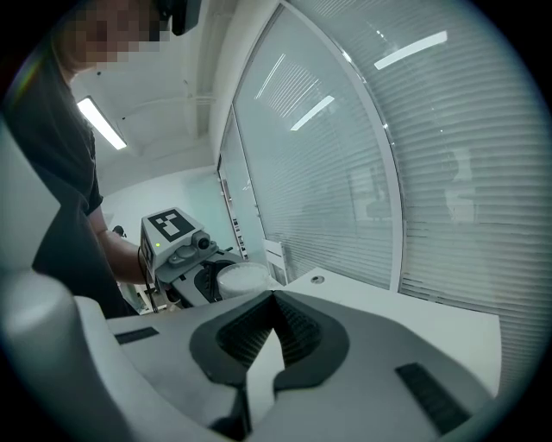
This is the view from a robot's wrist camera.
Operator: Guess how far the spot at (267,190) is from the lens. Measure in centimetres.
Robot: 97.1 centimetres
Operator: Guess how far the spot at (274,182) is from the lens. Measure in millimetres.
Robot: 863 millimetres
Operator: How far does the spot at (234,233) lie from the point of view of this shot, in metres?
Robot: 3.121 metres
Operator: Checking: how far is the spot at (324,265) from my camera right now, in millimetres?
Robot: 655 millimetres
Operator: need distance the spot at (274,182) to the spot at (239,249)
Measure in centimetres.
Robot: 265.0 centimetres
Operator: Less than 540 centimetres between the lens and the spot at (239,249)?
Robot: yes
